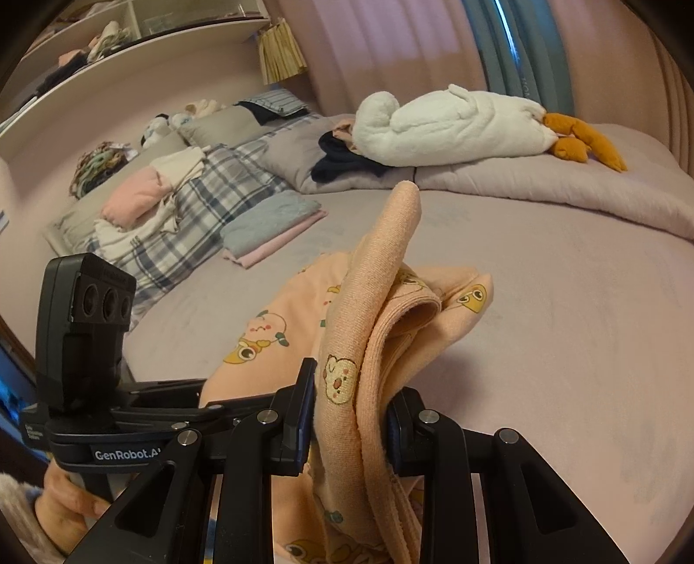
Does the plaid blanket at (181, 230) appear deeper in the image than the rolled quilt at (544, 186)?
Yes
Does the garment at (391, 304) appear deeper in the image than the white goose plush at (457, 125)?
No
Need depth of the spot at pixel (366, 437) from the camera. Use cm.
About 7.4 cm from the camera.
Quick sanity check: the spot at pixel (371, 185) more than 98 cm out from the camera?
No
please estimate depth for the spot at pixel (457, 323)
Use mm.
About 103 mm.
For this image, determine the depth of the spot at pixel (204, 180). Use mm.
I'd estimate 651 mm.
